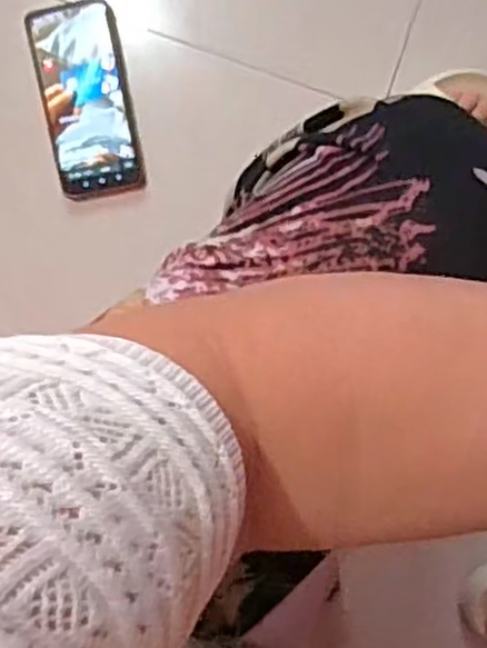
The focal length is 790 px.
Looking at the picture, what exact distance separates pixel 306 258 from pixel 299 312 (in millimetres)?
48

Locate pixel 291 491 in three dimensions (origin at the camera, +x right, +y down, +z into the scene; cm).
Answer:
(1.3, 4.5, 21.1)

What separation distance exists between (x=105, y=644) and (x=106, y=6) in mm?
691

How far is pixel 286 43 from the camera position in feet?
2.388

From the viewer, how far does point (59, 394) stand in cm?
16.8

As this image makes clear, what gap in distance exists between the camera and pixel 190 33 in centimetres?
74.2

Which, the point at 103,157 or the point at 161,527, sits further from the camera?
the point at 103,157

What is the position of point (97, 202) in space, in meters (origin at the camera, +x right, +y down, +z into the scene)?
(-0.135, -0.112, 0.756)

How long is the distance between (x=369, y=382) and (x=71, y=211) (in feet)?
1.956

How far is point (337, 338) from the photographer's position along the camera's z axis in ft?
0.683

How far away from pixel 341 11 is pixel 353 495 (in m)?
0.599

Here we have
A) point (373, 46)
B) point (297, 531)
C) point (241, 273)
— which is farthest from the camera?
point (373, 46)

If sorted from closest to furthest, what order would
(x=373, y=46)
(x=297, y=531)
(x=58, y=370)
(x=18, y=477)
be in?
(x=18, y=477) → (x=58, y=370) → (x=297, y=531) → (x=373, y=46)

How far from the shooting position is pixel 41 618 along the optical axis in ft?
0.405

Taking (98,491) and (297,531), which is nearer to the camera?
(98,491)

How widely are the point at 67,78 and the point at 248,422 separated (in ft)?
1.993

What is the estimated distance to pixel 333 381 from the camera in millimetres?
204

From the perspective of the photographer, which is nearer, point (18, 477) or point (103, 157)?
point (18, 477)

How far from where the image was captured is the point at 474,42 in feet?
2.301

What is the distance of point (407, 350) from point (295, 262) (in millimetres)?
65

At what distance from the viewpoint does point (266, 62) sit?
2.411ft

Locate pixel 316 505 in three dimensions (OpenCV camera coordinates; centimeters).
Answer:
(2.0, 5.0, 21.4)

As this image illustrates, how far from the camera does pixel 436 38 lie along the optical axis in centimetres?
70.5
